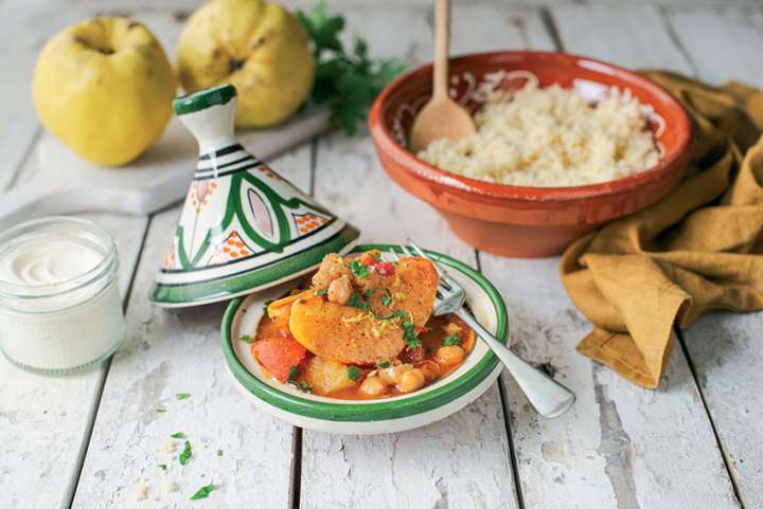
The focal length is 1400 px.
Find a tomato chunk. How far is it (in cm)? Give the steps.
Position in the image: (279, 355)
Edges: (252, 350), (302, 359)
Apparent span = √((302 − 252)² + (359 − 350)²) = 51 px
Real span ≈ 3.1 cm
Distance = focal length × real span ÷ apparent span = 1400 × 3.1 ÷ 51 = 85.1 cm
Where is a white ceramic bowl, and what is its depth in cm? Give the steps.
Position in the image: (372, 410)
Edges: (234, 380), (497, 359)
Apparent span = √((497 − 234)² + (380 − 359)²) = 264 px
Real span ≈ 15.5 cm
Distance = focal length × real span ÷ apparent span = 1400 × 15.5 ÷ 264 = 82.2 cm
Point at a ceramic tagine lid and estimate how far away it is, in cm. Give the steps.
Position in the image: (238, 216)
Edges: (209, 89), (255, 290)
Apparent span = √((255 − 209)² + (290 − 89)²) = 206 px
Real span ≈ 13.8 cm
Distance = focal length × real span ÷ apparent span = 1400 × 13.8 ÷ 206 = 93.8 cm
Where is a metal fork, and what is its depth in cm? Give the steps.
Position in the image: (516, 366)
Edges: (402, 246), (563, 413)
Apparent span = √((563 − 402)² + (413 − 246)²) = 232 px
Real span ≈ 13.6 cm
Distance = focal length × real span ÷ apparent span = 1400 × 13.6 ÷ 232 = 82.1 cm
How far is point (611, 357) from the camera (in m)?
0.926
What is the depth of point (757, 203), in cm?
101.5
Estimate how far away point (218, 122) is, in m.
0.940
